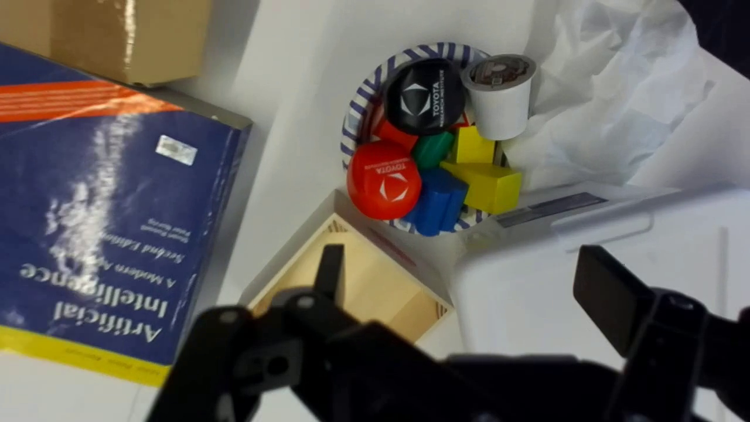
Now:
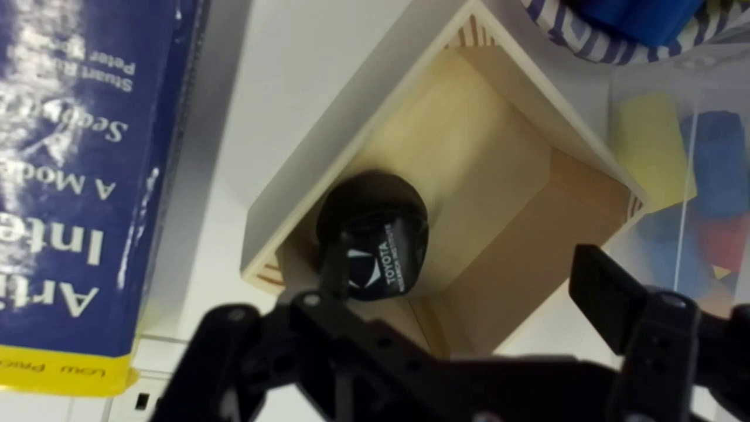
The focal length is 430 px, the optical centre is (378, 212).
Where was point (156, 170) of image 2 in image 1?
[194, 275]
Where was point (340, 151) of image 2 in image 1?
[277, 273]
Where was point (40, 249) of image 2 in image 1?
[139, 308]
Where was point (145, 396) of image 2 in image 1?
hidden
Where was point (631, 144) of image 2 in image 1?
hidden
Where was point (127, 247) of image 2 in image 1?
[177, 310]
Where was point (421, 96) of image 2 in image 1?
[339, 236]
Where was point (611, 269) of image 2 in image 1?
on the gripper
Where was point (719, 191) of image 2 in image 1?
hidden
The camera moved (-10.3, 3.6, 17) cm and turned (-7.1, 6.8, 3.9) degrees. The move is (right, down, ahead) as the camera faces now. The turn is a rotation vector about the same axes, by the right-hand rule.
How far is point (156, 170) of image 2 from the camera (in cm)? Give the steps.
Match in image 1: (194, 275)
Lens distortion: small
With the camera's turn undone = (194, 275) rotated by (7.1, -6.8, -3.9) degrees = (136, 238)
Shift in y = 238 − 170 = 68 px
Pixels from centre = 238 − 212 = 26 px
Depth = (focal length × move down − pixels from centre × move ahead) / shift = (430 × 3.6 − 26 × 17) / 68 = (1548 − 442) / 68 = 1106 / 68 = 16.3 cm
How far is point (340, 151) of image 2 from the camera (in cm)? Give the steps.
Match in image 1: (277, 273)
Lens distortion: small
With the camera's turn undone = (277, 273) rotated by (7.1, -6.8, -3.9) degrees = (226, 229)
Shift in x = 226 − 340 = -114 px
Pixels from centre = 226 − 378 = -152 px
Depth = (focal length × move right − pixels from centre × move ahead) / shift = (430 × (-10.3) − (-152) × 17) / (-114) = (-4429 − (-2584)) / (-114) = -1845 / (-114) = 16.2 cm
